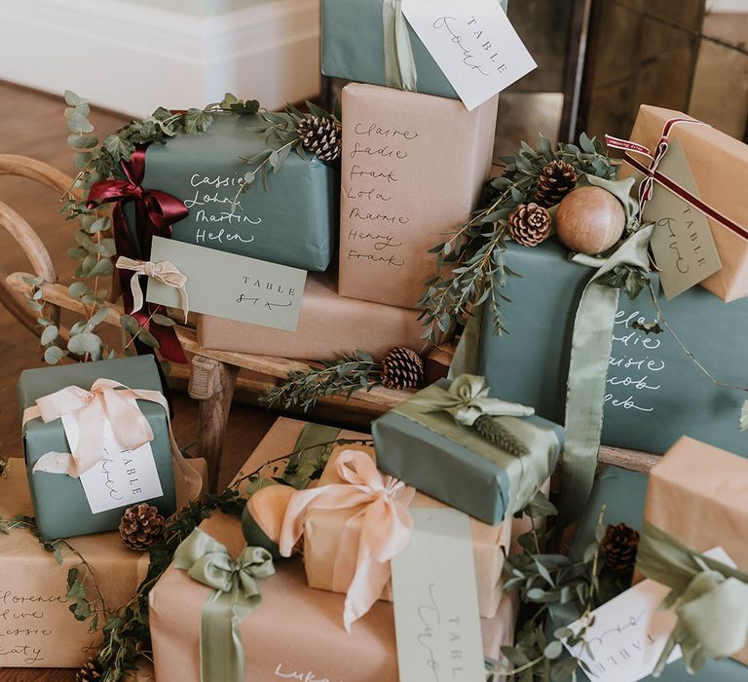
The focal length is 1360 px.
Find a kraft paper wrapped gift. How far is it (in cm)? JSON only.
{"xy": [320, 328], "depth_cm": 151.2}
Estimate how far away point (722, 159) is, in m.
1.296
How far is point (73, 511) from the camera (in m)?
1.391
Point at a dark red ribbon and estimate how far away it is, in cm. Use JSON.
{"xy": [140, 243], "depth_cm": 154.1}
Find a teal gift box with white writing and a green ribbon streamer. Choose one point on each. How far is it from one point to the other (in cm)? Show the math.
Teal gift box with white writing: pixel (259, 208), depth ≈ 147.2 cm
Green ribbon streamer: pixel (592, 361), depth ≈ 135.7 cm
Difference across the image ≈ 37.9 cm
Depth difference = 147.2 − 135.7 = 11.5 cm
Total distance = √(difference across the image² + depth difference²) = √(37.9² + 11.5²) = 39.6 cm
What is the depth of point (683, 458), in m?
1.175
